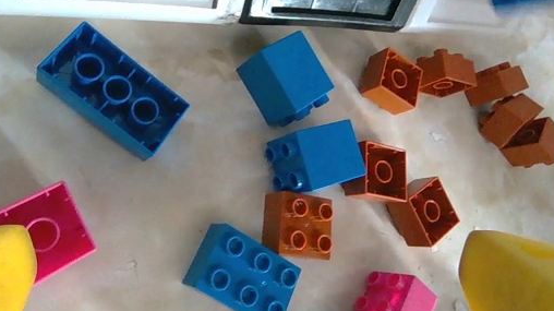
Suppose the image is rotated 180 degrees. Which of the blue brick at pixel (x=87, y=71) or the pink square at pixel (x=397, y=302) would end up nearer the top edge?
The pink square
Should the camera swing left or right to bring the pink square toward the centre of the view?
Right
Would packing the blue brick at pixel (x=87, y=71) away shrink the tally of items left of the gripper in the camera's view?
Yes
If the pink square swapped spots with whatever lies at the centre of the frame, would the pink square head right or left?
Left
